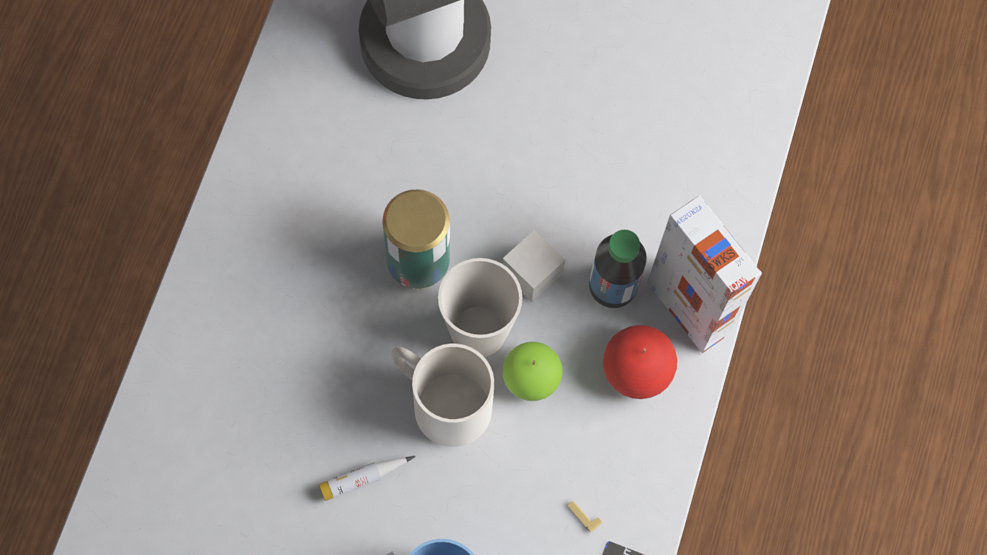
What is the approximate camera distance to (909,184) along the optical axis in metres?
2.85

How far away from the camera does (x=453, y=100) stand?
72.87 inches

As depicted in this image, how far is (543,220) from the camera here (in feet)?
5.93

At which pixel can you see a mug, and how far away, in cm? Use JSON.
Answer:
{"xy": [449, 392], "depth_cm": 174.1}

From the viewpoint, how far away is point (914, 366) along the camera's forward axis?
274.7 cm

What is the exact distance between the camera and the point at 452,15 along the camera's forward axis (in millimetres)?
1753

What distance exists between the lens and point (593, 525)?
169.8 centimetres

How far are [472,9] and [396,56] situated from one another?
0.10 m

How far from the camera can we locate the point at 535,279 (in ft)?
5.71

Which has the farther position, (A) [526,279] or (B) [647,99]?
(B) [647,99]

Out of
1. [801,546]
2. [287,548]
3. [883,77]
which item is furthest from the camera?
[883,77]

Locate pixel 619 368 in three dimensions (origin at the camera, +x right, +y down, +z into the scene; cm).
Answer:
(12.5, 9.0, 169.6)

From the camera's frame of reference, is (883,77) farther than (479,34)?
Yes

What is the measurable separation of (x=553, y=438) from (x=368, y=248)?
279mm

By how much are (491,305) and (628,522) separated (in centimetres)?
26.2

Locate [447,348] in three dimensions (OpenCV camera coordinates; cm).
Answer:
(-4.5, 6.9, 166.0)

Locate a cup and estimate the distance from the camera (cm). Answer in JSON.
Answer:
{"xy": [480, 303], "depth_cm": 176.5}

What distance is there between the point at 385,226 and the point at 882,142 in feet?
4.69

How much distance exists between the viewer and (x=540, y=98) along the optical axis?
1854 millimetres
